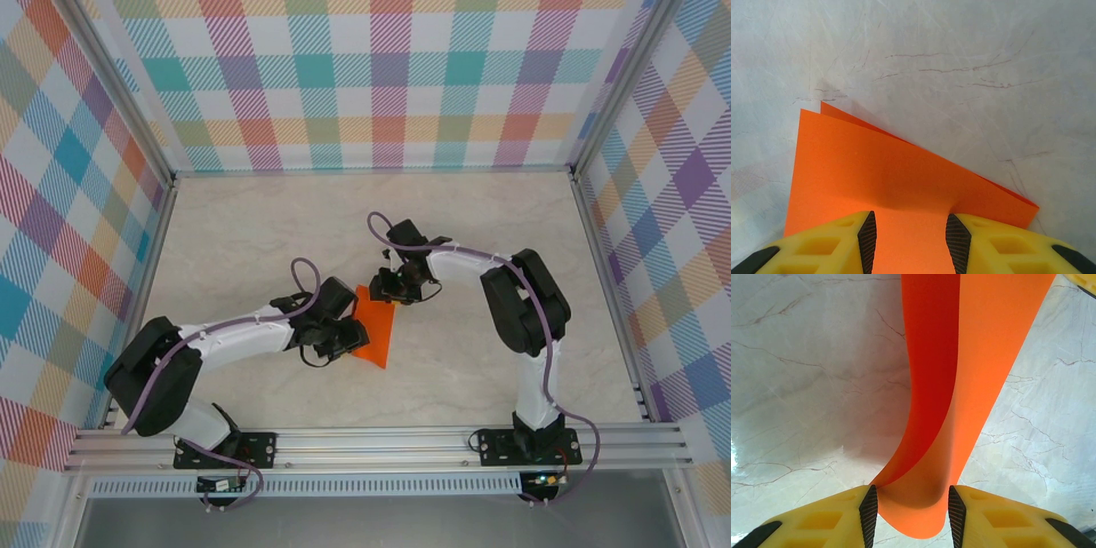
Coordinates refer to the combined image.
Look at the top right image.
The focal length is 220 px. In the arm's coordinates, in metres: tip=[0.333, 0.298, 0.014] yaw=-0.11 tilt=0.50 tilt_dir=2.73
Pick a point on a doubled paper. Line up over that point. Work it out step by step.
Doubled paper: pixel (873, 165)
Where the gripper would land: (919, 215)
Error right in the picture ≈ -0.022 m
Error up in the picture ≈ 0.020 m
Picture right, in the arm's axes = (cos(yaw), sin(yaw)) = (cos(-0.11), sin(-0.11)) = (0.994, -0.110)
Picture up, in the arm's axes = (-sin(yaw), cos(yaw)) = (0.110, 0.994)
Move = error right × picture right + error up × picture up = -0.022 × (0.994, -0.110) + 0.020 × (0.110, 0.994) = (-0.020, 0.022) m
Target = tip + move = (0.333, 0.298) + (-0.020, 0.022) = (0.313, 0.320) m
Length of the move = √((-0.020)² + 0.022²) = 0.030 m
Lined up before moving (within 0.02 m)? 0.030 ≥ 0.02, so no
